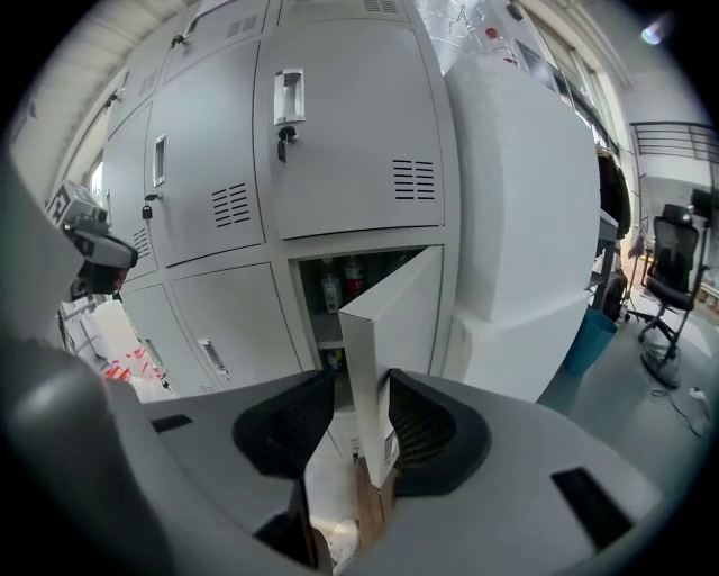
Could you estimate how far the spot at [334, 268] is from the camera? A rough figure will do. Don't use digits. -> Twenty inches
From where this photo was taken, how far away is the spot at [436, 387]? A rough figure will do. Don't use digits. -> Three inches
the spot at [449, 285] or the spot at [236, 372] nearer to camera -> The spot at [449, 285]
How far into the scene is the spot at [325, 183], counting from the camera? A rough figure will do. Don't use digits. -> Eight inches
How far does the spot at [269, 285] lie from the point of view of this shot? A rough figure will do. Don't use digits. -> Eleven inches
